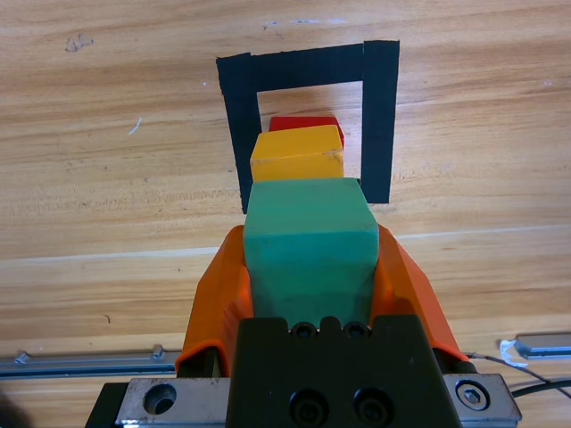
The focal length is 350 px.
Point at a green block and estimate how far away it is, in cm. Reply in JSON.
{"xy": [312, 229], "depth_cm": 10.9}
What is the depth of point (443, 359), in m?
0.09
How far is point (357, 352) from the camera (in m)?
0.07
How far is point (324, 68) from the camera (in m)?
0.20
